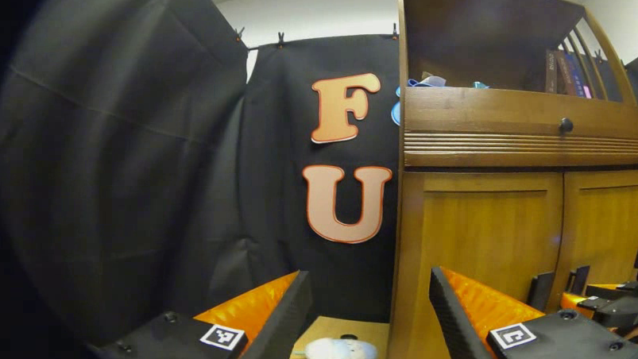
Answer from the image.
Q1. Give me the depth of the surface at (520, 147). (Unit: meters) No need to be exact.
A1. It's 0.30 meters away.

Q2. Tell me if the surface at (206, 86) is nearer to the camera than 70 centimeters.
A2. nope

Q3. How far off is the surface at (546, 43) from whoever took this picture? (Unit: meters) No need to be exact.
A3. Looks like 0.49 meters.

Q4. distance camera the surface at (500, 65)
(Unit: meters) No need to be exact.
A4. I'd say 0.68 meters.

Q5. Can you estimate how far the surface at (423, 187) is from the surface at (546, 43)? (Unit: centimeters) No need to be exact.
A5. Straight line: 84 centimeters.

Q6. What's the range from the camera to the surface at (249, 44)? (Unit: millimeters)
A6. About 1309 millimeters.

